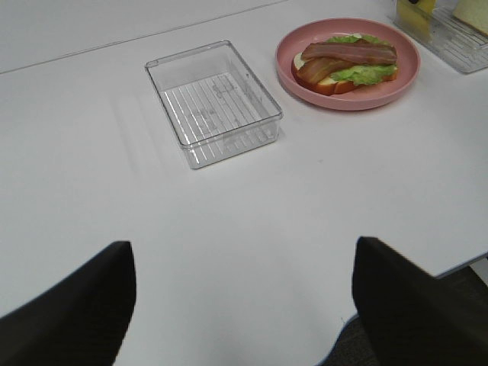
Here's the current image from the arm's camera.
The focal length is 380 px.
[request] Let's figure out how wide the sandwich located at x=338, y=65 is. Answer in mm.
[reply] Approx. 152 millimeters
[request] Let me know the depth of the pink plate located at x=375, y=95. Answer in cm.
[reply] Approx. 53.5 centimeters
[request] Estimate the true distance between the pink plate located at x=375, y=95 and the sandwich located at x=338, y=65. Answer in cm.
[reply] Approx. 6.8 centimeters
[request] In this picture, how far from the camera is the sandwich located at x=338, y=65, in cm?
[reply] Approx. 54.1 centimeters
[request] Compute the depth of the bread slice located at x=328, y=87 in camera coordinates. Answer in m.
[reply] Approx. 0.533 meters
